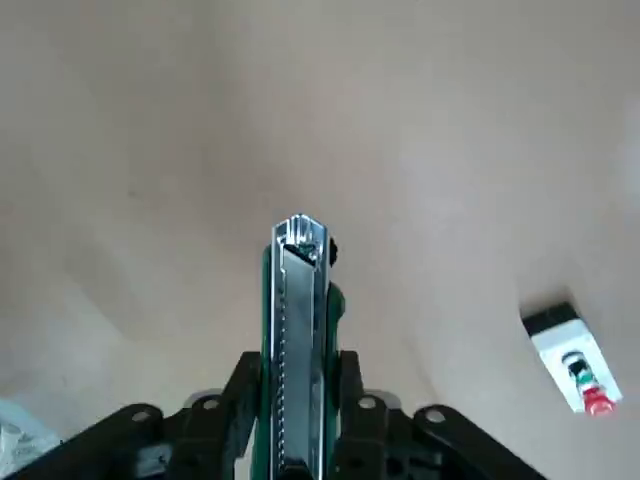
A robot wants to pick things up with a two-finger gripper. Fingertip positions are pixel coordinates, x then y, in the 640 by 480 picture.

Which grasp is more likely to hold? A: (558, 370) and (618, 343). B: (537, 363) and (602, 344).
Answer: B

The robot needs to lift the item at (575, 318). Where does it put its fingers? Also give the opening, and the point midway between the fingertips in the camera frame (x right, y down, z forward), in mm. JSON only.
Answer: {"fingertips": [[544, 376], [607, 354]], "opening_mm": 90, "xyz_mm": [373, 177, 566]}

